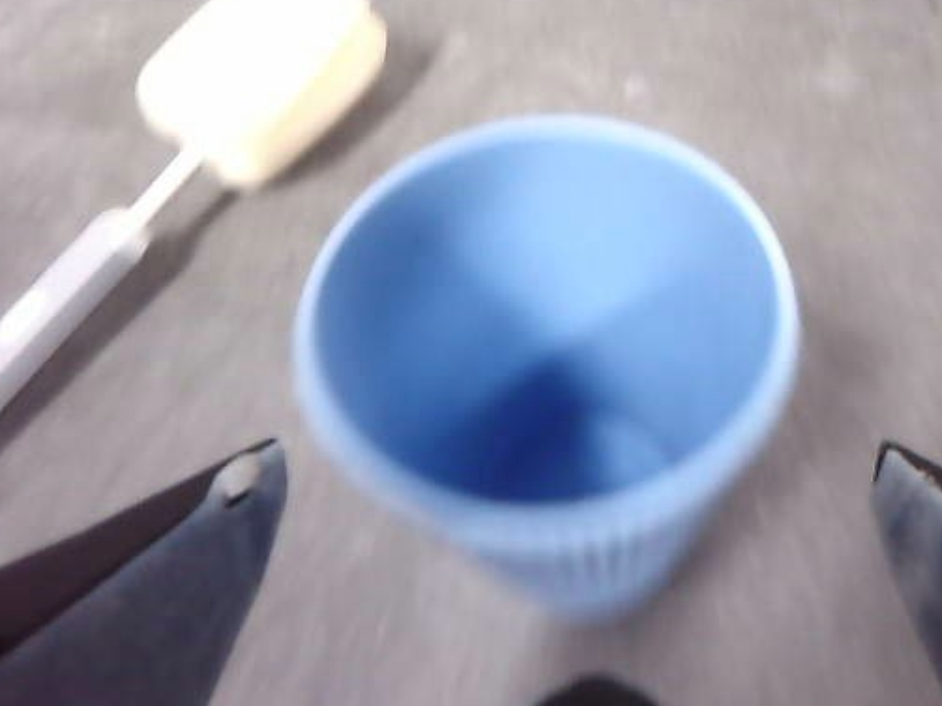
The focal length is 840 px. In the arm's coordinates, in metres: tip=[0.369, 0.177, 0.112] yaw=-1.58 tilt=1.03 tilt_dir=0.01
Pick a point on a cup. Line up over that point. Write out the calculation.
Cup: pixel (549, 360)
Going straight down, the gripper lands at: (590, 616)
Error right in the picture: about -0.009 m
Error up in the picture: about 0.050 m
Picture right, in the arm's axes = (cos(yaw), sin(yaw)) = (cos(-1.58), sin(-1.58)) = (-0.009, -1.000)
Picture up, in the arm's axes = (-sin(yaw), cos(yaw)) = (1.000, -0.009)
Move = error right * picture right + error up * picture up = -0.009 * (-0.009, -1.000) + 0.050 * (1.000, -0.009) = (0.050, 0.009) m
Goal = tip + move = (0.369, 0.177) + (0.050, 0.009) = (0.419, 0.186) m
Distance to move = sqrt(0.050^2 + 0.009^2) = 0.051 m
Already lined up (within 0.02 m)? 0.051 >= 0.02, so no
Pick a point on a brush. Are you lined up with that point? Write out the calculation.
Brush: pixel (266, 62)
Going straight down, the gripper lands at: (590, 616)
Error right in the picture: about -0.101 m
Error up in the picture: about 0.161 m
Picture right, in the arm's axes = (cos(yaw), sin(yaw)) = (cos(-1.58), sin(-1.58)) = (-0.009, -1.000)
Picture up, in the arm's axes = (-sin(yaw), cos(yaw)) = (1.000, -0.009)
Move = error right * picture right + error up * picture up = -0.101 * (-0.009, -1.000) + 0.161 * (1.000, -0.009) = (0.162, 0.100) m
Goal = tip + move = (0.369, 0.177) + (0.162, 0.100) = (0.531, 0.277) m
Distance to move = sqrt(0.162^2 + 0.100^2) = 0.190 m
Lined up (within 0.02 m)? 0.190 >= 0.02, so no
